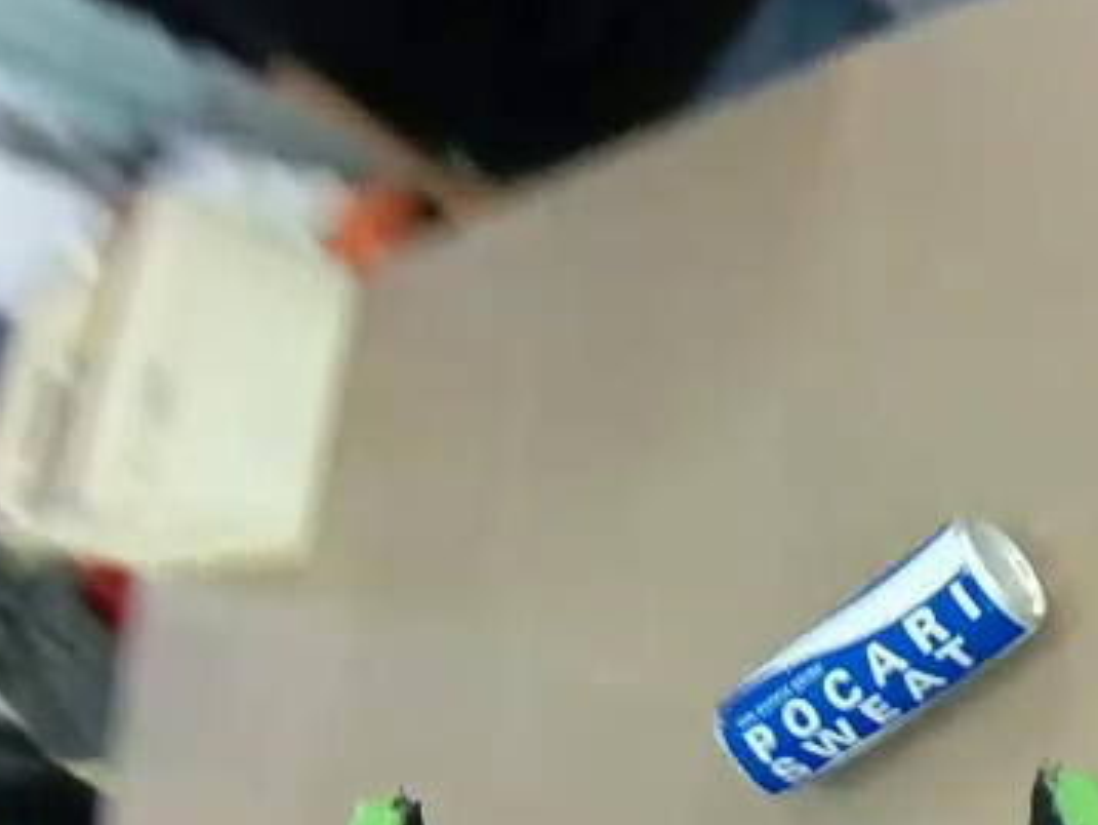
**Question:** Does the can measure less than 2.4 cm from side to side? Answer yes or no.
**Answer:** no

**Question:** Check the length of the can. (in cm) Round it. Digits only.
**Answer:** 13

